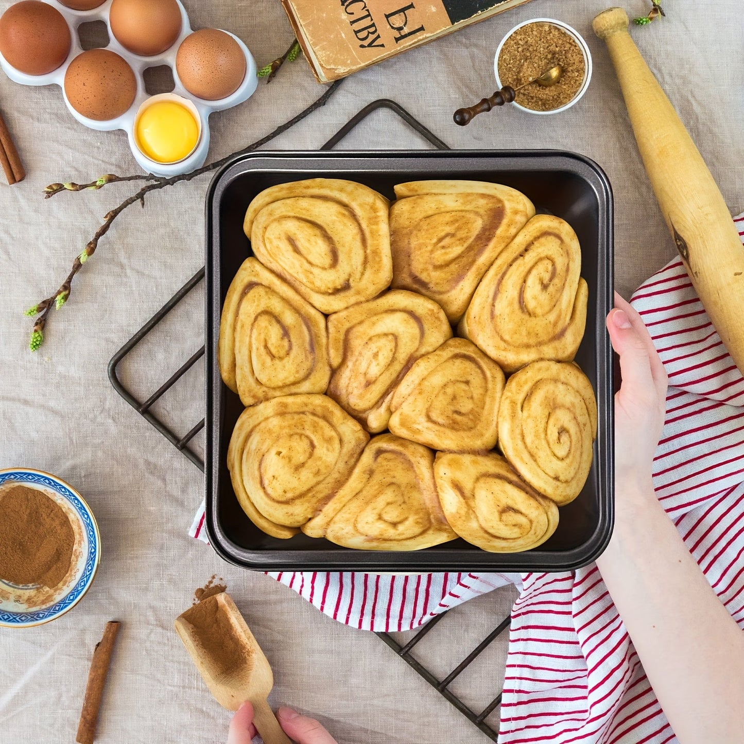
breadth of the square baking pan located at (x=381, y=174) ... 239 mm.
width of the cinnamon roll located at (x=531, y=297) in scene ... 61 mm.
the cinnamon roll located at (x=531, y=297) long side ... 88 mm.
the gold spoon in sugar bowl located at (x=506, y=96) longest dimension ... 80 mm.
